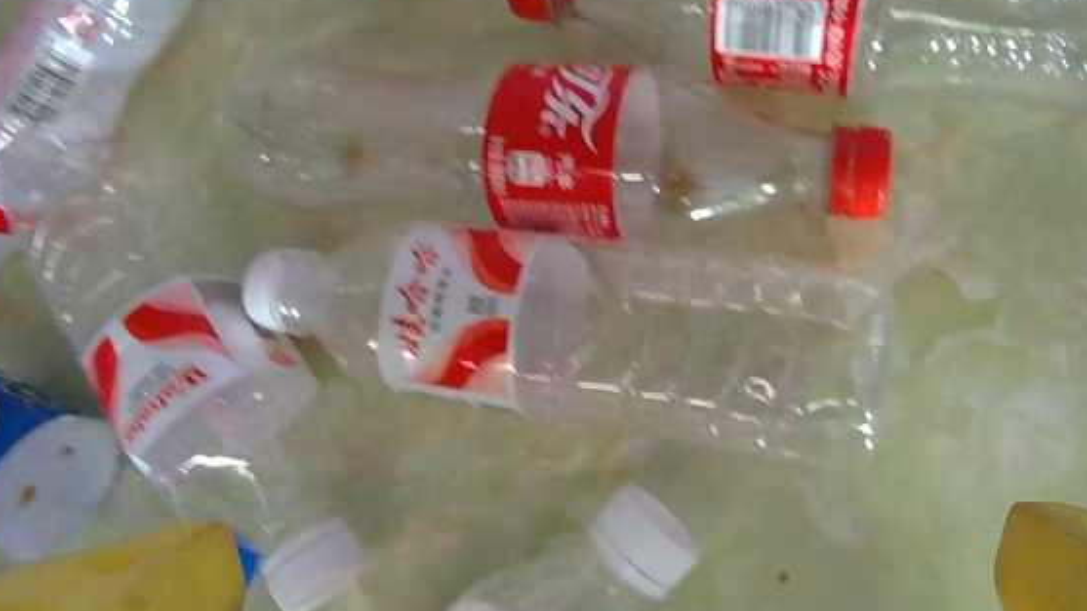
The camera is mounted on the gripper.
**Question:** Is the measured width of the red cap at x=863, y=149 below 2.9 centimetres? (yes/no)
**Answer:** yes

**Question:** Camera stays still; the red cap at x=863, y=149 moves. Right or left to be horizontally centred?
**Answer:** left

